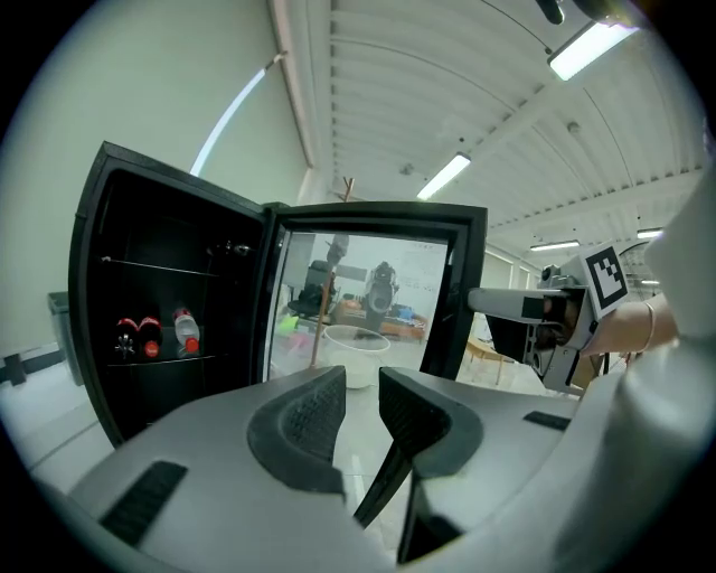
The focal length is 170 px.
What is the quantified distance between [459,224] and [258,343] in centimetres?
41.9

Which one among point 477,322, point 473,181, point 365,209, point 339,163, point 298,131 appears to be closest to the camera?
point 365,209

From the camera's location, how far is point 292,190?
6.769 ft

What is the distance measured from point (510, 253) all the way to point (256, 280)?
5906 millimetres

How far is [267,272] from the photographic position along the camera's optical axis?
0.325 m

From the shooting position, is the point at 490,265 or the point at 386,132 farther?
the point at 490,265

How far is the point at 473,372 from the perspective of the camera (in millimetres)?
2161

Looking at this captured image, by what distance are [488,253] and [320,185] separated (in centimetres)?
443.9

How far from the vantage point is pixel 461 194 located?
2609 mm

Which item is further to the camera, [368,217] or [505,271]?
[505,271]

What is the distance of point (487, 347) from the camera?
6.312 ft

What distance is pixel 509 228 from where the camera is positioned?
2.938m

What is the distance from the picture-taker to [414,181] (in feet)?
8.881

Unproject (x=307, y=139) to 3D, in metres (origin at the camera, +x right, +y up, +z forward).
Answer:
(-0.683, 1.851, 1.721)

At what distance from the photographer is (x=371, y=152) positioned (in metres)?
2.230

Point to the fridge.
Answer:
(169, 326)

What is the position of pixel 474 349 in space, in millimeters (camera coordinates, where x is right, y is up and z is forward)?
(1525, -882, 1926)
